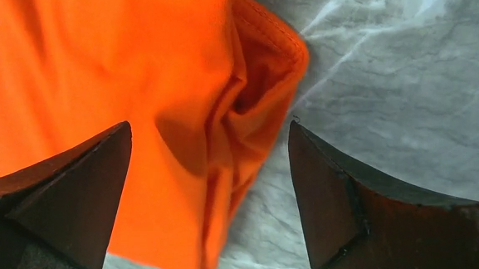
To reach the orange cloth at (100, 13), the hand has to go left.
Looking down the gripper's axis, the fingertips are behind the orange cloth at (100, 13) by 0.045 m.
